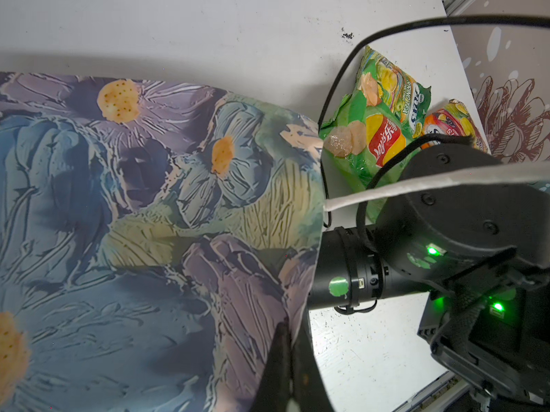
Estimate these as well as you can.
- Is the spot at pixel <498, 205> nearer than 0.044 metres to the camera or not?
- nope
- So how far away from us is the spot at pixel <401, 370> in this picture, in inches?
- approx. 13.1 inches
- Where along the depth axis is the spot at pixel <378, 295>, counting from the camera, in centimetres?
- approx. 17.0 centimetres
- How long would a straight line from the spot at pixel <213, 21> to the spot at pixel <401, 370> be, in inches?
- approx. 21.6 inches
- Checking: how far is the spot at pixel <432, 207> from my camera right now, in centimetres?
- approx. 10.9 centimetres
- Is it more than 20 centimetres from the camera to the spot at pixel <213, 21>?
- yep
